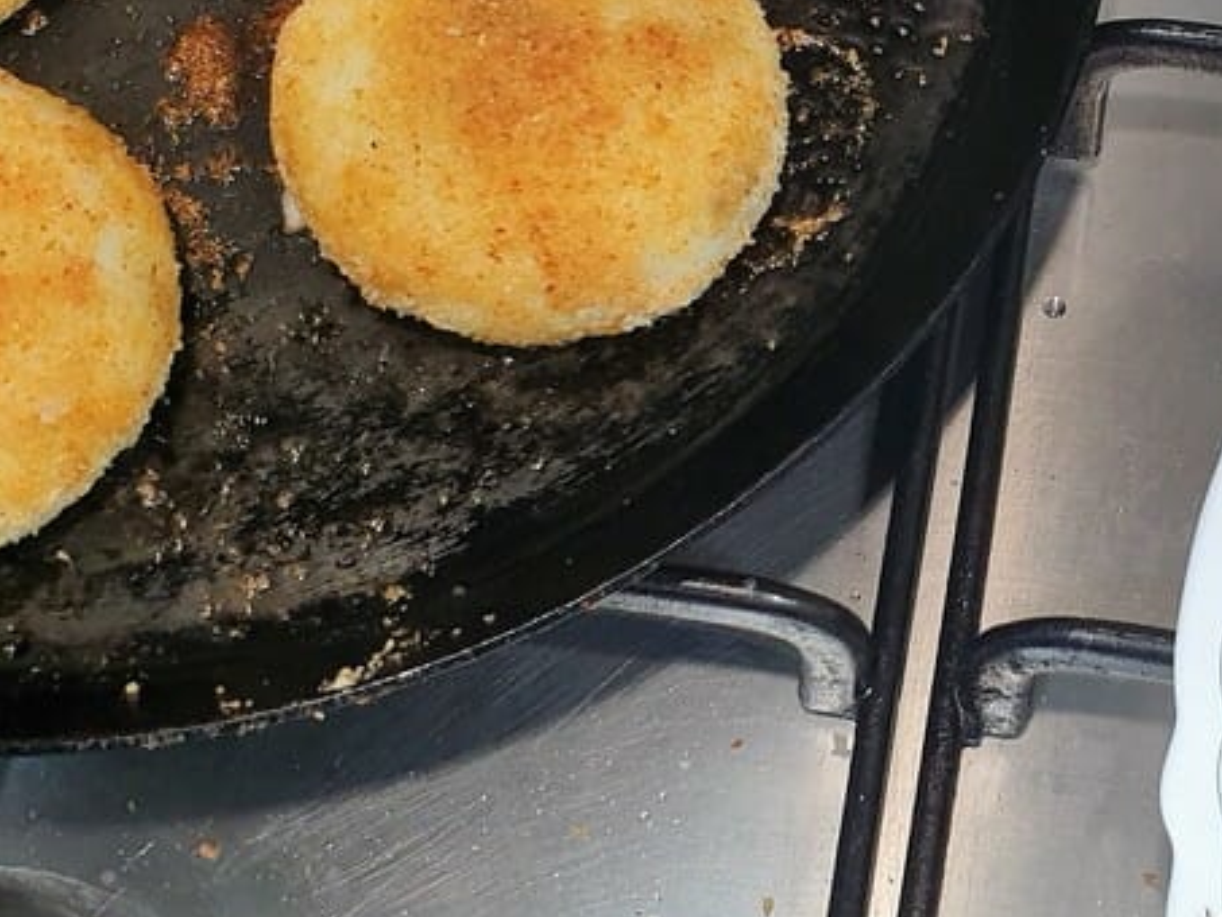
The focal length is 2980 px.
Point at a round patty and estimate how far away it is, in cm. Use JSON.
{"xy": [527, 117], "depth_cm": 43.2}
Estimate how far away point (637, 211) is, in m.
0.430
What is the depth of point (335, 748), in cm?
44.0
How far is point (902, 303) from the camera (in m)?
0.428
